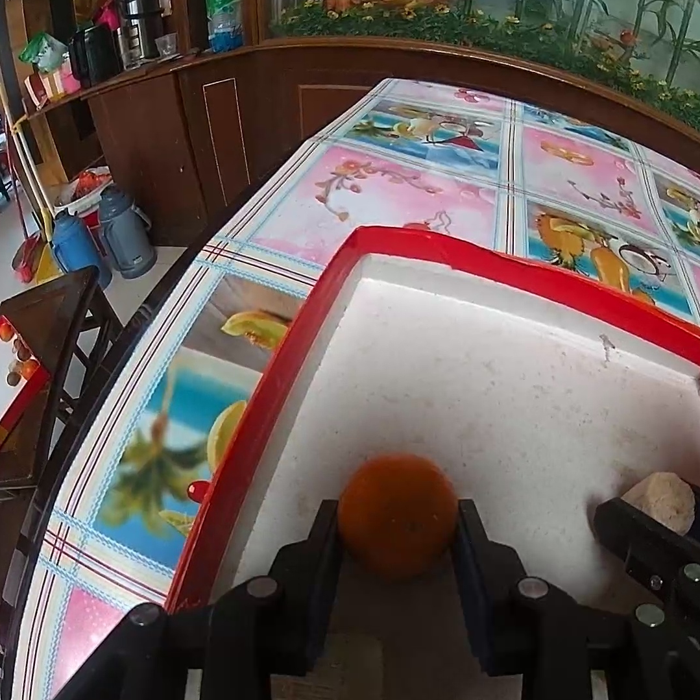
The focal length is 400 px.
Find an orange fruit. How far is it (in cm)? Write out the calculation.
Position in the image: (399, 505)
Opposite edges: (356, 557), (439, 469)
Size in the image = √((439 - 356)² + (557 - 469)²) = 121 px
Real size ≈ 3.2 cm
Depth = focal length · real size / size in the image = 400 · 3.2 / 121 = 10.6 cm
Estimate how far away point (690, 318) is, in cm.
20.0
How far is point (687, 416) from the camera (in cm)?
15.8
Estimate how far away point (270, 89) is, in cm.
85.9
